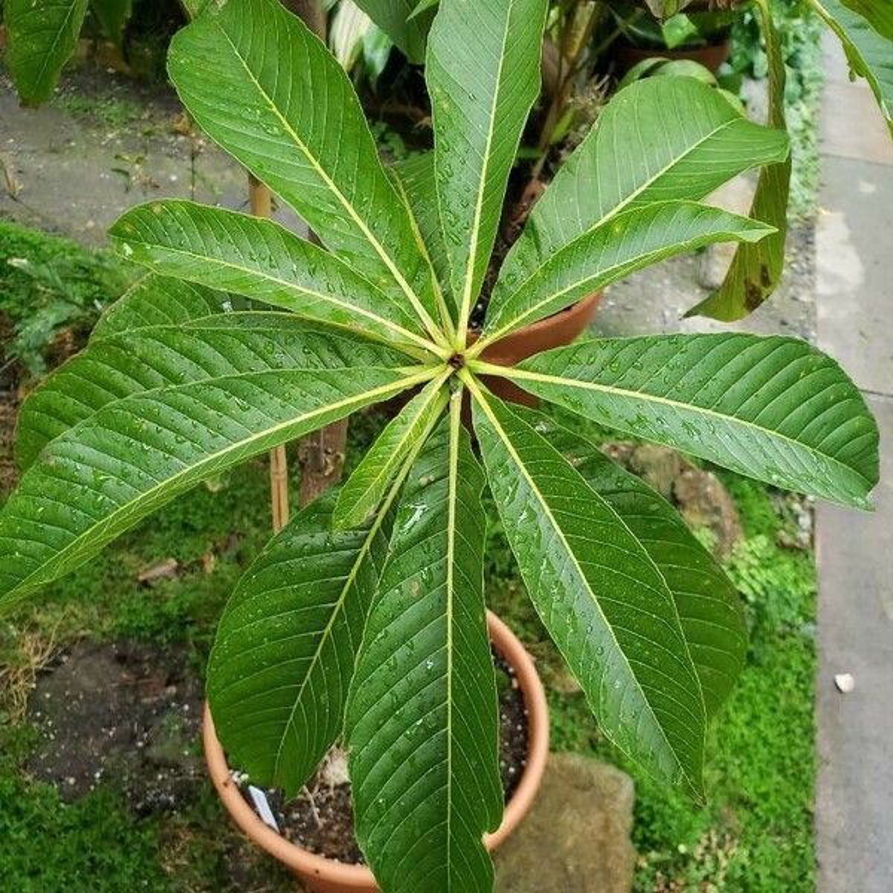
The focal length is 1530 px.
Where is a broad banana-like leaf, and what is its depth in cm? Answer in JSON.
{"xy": [597, 599], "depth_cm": 83.9}
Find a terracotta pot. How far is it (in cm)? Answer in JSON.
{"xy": [360, 874], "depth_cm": 120.8}
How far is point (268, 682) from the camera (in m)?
0.920
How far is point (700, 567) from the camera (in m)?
0.911
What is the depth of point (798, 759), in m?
1.548
